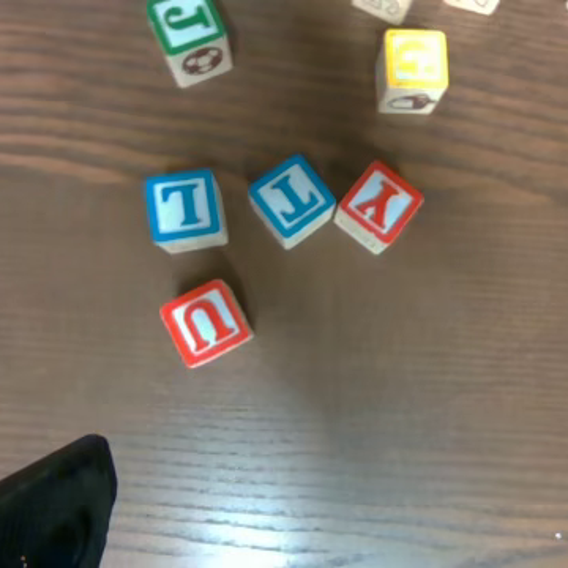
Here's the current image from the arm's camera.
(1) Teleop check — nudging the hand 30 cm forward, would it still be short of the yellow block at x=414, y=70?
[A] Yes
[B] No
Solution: [B] No
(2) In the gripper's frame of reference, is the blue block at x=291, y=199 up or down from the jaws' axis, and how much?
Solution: up: 0.4 cm
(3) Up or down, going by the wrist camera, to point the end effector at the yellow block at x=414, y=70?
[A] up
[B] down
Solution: [A] up
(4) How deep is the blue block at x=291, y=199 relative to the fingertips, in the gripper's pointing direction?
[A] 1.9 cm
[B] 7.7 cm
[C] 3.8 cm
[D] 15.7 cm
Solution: [D] 15.7 cm
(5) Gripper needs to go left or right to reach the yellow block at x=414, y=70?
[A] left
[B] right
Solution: [B] right
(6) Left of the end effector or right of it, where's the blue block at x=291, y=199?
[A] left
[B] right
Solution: [A] left
